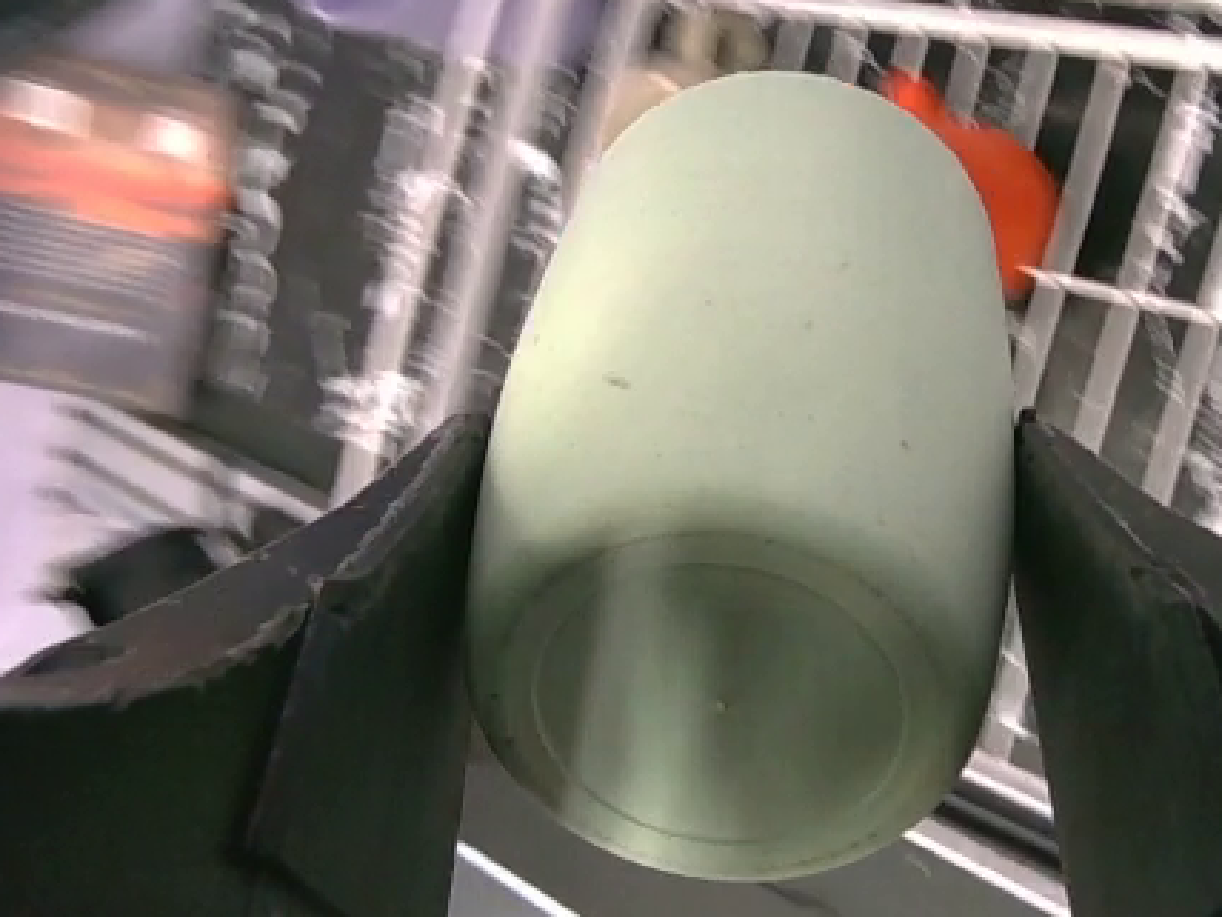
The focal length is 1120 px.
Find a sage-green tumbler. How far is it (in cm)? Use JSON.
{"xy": [740, 561], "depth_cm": 10.6}
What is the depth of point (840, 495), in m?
0.106
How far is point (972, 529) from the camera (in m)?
0.115
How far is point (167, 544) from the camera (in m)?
0.505
